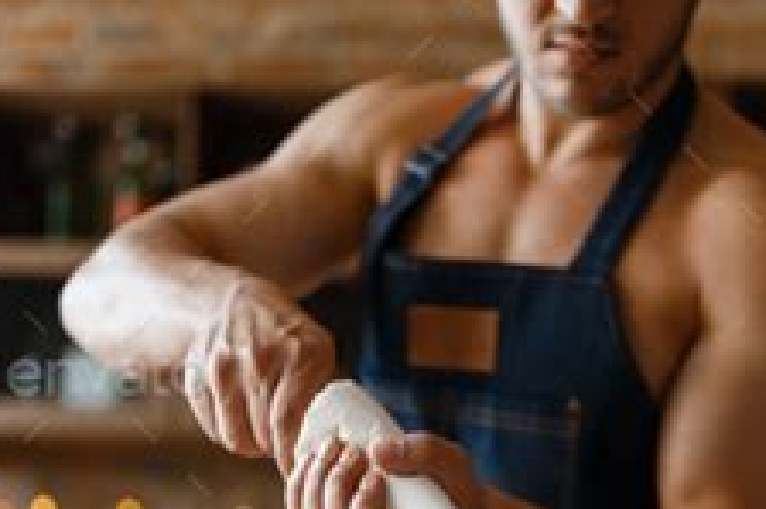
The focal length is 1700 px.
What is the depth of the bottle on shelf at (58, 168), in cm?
327.0
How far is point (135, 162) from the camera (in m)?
3.242
